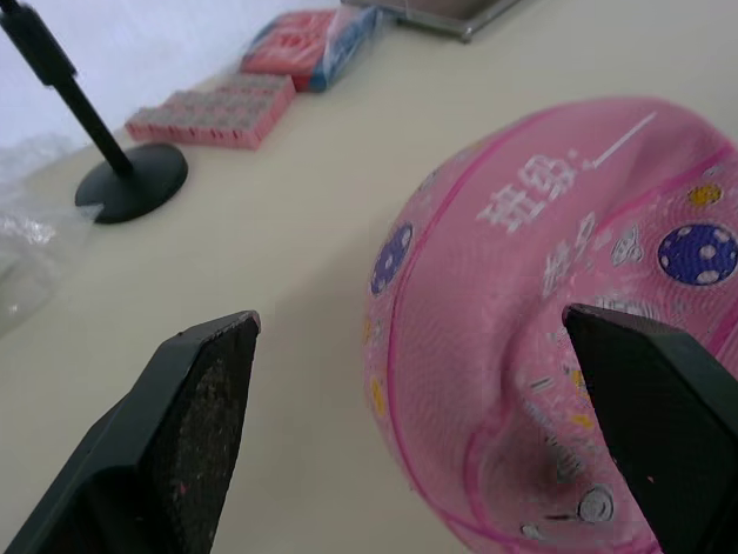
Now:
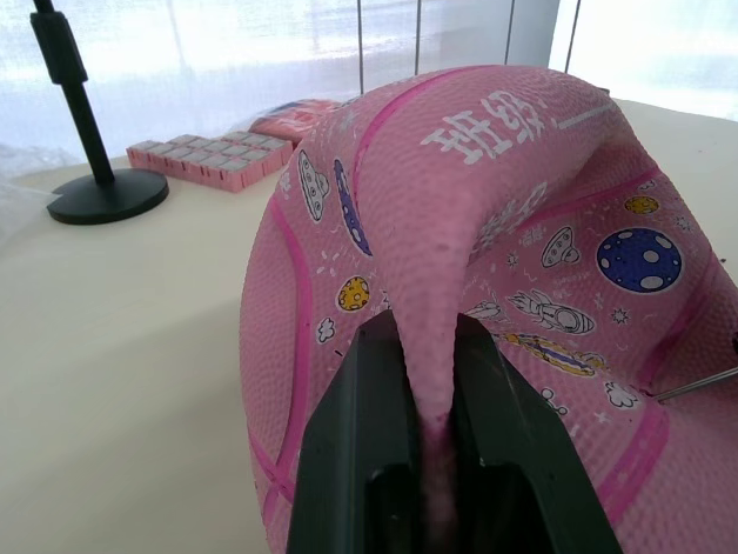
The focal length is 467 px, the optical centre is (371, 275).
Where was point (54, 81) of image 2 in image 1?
[45, 83]
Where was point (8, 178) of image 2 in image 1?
[21, 181]
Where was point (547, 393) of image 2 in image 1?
hidden
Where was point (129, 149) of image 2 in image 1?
[128, 124]
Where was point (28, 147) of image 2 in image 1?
[23, 141]
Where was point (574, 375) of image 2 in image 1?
hidden
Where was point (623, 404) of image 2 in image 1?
hidden
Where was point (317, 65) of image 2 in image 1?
out of view
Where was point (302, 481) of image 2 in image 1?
on the gripper
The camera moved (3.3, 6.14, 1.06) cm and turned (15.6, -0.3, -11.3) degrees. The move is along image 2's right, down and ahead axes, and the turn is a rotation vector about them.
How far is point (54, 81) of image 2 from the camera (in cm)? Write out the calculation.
Same point in image 1: (45, 83)
Lens distortion: too large to triangulate
Depth by eye ~ 34.5 cm
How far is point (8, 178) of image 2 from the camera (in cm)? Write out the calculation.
Same point in image 1: (21, 181)
Lens distortion: too large to triangulate
Depth by eye ~ 43.7 cm
